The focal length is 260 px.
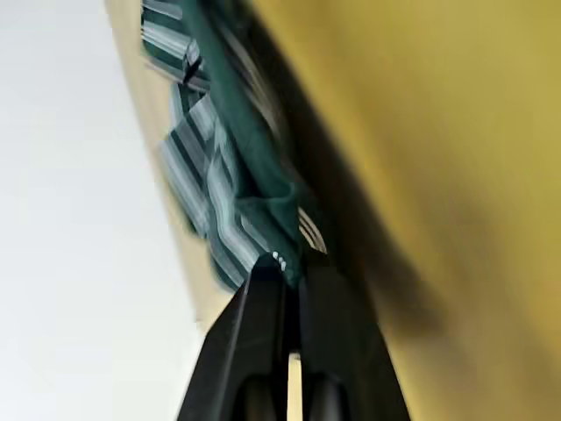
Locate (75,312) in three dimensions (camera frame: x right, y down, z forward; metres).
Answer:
(-0.403, 0.163, 0.511)

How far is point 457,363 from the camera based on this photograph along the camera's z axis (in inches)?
4.60

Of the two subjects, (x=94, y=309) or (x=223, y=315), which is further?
(x=94, y=309)

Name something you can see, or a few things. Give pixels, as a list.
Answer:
- T-shirt (228,202)

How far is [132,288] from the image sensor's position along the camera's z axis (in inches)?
22.01

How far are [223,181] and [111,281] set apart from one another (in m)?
0.56

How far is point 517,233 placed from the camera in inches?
3.54

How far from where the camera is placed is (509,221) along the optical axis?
9.1 centimetres

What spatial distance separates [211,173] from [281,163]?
3.9 centimetres

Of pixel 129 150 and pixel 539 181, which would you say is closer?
pixel 539 181

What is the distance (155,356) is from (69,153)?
466 millimetres

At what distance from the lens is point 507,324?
0.321 ft

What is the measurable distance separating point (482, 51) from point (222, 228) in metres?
0.11

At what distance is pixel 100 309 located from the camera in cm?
52.6

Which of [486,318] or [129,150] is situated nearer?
[486,318]

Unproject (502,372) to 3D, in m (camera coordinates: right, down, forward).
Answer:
(0.085, 0.056, 0.102)

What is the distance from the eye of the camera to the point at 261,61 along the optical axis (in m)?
0.17

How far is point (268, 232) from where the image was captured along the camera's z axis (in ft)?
0.28
